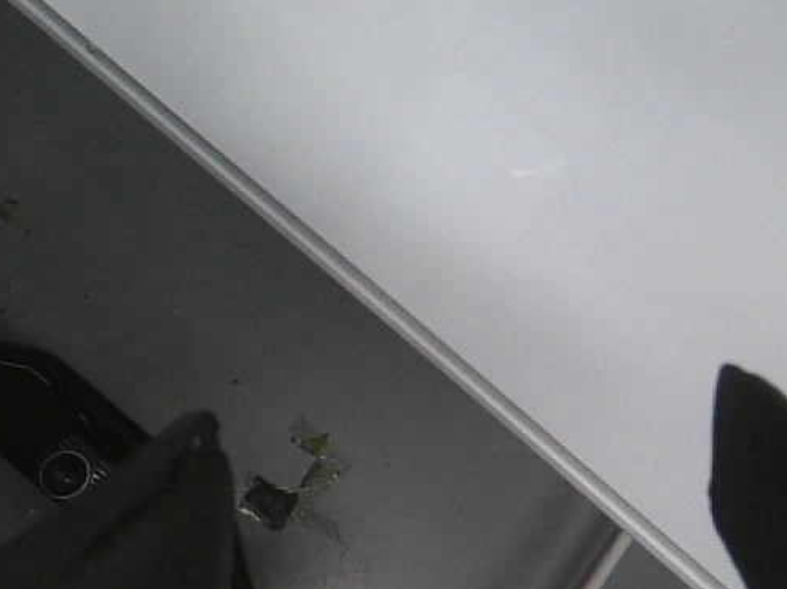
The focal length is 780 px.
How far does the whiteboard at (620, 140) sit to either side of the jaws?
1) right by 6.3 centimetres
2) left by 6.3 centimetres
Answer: 1
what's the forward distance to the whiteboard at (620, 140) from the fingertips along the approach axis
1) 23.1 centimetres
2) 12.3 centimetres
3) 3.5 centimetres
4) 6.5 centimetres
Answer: 1
